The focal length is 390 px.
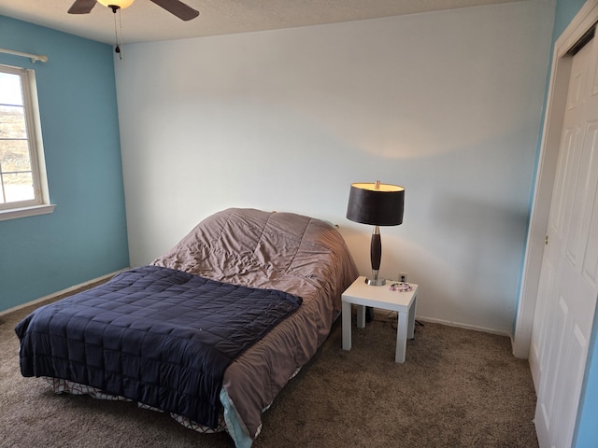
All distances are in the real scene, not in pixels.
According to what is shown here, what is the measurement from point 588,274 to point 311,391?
1.54 m

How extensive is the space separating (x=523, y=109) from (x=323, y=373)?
226cm

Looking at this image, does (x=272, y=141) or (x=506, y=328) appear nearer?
(x=506, y=328)

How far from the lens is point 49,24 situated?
127 inches

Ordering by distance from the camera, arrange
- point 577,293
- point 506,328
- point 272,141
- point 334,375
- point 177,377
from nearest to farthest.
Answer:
point 577,293 < point 177,377 < point 334,375 < point 506,328 < point 272,141

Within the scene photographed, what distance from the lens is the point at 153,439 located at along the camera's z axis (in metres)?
1.90

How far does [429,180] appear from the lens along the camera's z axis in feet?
9.95

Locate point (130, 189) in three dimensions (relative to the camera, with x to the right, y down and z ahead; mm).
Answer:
(-1832, -381, 4203)

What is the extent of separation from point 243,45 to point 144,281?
7.31 feet

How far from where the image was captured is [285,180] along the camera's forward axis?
353 cm

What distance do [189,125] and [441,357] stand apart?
303 cm

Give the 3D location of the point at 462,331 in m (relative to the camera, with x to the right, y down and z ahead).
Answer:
(1.27, 0.84, 3.02)

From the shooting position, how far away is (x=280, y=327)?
2133 mm

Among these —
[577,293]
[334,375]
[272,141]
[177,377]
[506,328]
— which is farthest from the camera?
[272,141]

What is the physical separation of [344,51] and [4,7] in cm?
254

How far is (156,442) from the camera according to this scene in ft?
6.15

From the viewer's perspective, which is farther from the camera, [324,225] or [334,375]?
[324,225]

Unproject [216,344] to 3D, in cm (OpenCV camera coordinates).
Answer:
(-39, 57, 183)

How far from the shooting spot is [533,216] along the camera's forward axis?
8.13 feet

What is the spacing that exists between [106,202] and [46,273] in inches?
35.3

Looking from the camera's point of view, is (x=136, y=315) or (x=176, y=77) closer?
(x=136, y=315)

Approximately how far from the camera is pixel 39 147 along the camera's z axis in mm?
3400

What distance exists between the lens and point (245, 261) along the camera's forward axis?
3.01 meters
